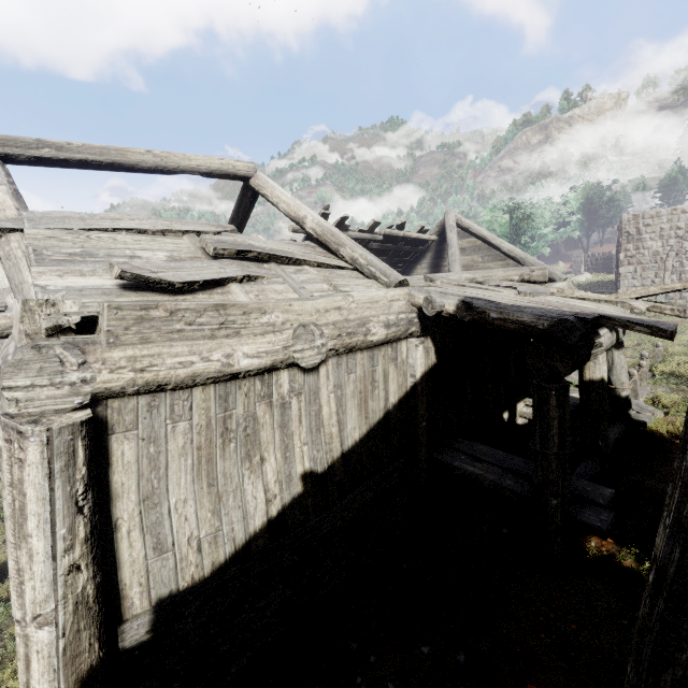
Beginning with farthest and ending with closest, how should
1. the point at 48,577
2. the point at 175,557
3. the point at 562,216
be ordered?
the point at 562,216 → the point at 175,557 → the point at 48,577

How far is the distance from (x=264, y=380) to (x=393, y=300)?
2551 mm

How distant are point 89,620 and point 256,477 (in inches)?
66.7

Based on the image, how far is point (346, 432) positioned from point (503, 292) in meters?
3.55

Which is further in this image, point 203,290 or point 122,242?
point 122,242

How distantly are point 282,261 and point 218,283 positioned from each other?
4.53ft

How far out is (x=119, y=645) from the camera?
305 cm

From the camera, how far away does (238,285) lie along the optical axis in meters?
4.25

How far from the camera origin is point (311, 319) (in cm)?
448

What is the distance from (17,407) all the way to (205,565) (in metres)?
2.33

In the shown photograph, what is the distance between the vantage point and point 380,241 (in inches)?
521

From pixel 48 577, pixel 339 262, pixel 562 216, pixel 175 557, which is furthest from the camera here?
pixel 562 216

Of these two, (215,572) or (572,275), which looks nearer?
(215,572)

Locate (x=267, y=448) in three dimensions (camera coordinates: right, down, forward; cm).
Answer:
(-91, 124, 408)

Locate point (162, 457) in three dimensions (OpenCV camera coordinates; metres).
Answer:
(-1.75, 1.09, 3.32)

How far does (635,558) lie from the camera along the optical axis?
4562 mm

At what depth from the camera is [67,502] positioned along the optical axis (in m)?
2.61

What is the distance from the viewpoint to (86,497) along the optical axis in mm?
2715

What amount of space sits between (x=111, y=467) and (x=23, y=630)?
118cm

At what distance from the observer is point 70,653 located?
261 cm

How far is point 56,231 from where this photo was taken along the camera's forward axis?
157 inches

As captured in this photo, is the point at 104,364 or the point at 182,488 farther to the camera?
the point at 182,488

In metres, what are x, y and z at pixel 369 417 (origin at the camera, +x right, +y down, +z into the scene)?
(0.39, 1.13, 5.29)
